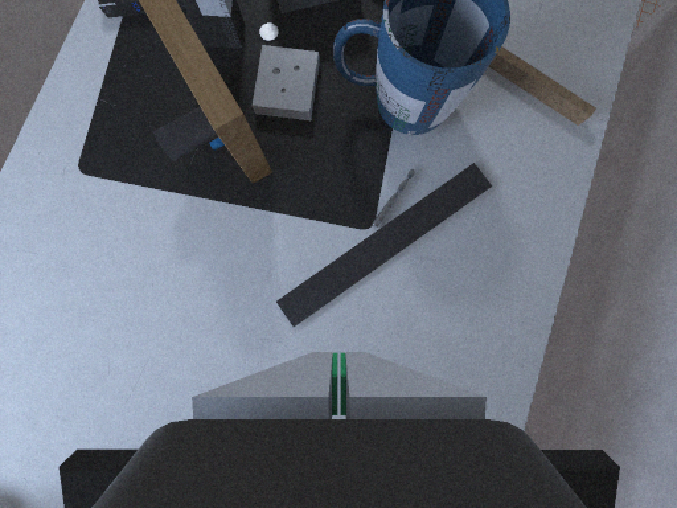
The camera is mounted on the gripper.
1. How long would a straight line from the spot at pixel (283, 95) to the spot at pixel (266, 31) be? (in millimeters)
90
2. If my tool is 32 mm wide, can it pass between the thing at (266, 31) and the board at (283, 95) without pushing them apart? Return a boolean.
false
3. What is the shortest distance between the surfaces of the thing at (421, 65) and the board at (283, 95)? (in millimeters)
34
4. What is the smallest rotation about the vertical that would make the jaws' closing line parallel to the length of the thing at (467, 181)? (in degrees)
35
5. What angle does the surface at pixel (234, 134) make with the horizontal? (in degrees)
90
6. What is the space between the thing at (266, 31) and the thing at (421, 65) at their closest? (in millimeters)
102
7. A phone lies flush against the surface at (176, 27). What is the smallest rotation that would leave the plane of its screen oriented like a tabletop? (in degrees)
0
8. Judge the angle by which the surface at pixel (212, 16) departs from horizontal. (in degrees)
90
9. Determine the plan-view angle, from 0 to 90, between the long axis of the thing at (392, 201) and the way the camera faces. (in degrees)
33
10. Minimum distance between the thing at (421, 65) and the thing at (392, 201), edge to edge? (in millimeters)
38
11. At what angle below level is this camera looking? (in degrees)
83
